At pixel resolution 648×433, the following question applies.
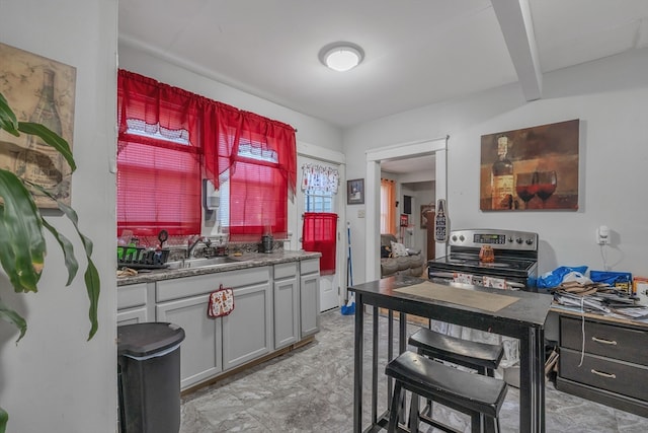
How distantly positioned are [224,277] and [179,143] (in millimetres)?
1187

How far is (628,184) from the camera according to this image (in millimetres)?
2412

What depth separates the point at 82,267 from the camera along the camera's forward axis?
1.08 metres

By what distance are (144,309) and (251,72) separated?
2091mm

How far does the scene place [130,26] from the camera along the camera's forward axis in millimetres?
2080

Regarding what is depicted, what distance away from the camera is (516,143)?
2.90 m

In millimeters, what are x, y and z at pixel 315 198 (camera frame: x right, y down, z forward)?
(-111, -235, 3920)

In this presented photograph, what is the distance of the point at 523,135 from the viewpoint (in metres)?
2.86

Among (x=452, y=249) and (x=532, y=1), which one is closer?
(x=532, y=1)

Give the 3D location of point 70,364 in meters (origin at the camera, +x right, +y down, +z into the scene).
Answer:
(-0.88, 0.51, 1.05)

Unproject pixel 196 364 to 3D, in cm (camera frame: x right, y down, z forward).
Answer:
(-88, 102, 210)

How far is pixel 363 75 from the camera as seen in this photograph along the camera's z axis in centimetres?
277

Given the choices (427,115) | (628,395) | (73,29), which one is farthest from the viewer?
(427,115)

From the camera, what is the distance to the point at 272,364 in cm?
257

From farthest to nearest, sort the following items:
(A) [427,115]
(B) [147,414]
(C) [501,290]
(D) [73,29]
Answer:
(A) [427,115], (C) [501,290], (B) [147,414], (D) [73,29]

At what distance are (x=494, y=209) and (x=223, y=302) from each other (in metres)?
2.66

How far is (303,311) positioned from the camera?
288cm

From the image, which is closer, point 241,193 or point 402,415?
point 402,415

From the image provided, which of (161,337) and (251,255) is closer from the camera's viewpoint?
(161,337)

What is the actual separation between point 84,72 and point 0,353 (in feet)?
3.11

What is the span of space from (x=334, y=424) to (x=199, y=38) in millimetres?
2745

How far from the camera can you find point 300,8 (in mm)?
1898

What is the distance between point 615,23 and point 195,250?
3569 millimetres
